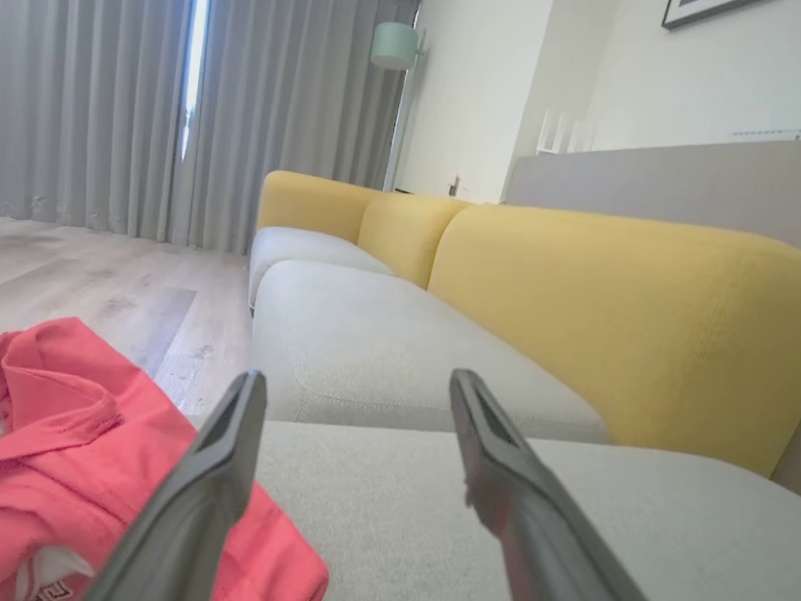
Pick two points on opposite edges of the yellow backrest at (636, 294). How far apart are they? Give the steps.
Real size ≈ 39.7 cm
Edge pixels: (608, 427), (653, 221)
Apparent size = sqrt((653 - 608)^2 + (427 - 221)^2) = 211 px
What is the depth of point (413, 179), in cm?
299.8
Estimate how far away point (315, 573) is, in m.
0.228
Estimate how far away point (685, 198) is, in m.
1.101
